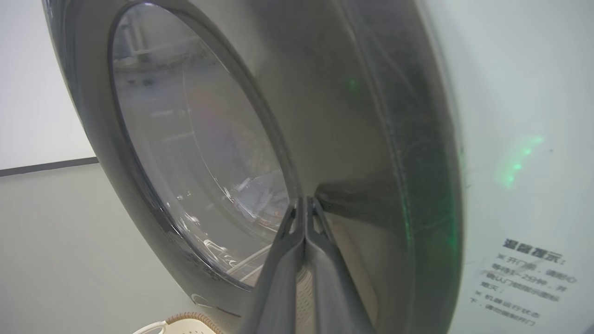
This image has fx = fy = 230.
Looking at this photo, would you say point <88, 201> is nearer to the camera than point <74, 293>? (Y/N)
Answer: N
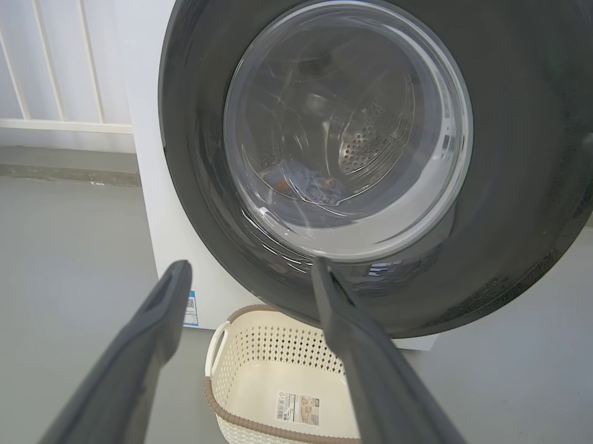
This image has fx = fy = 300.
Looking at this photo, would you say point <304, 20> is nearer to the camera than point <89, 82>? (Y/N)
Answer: Y
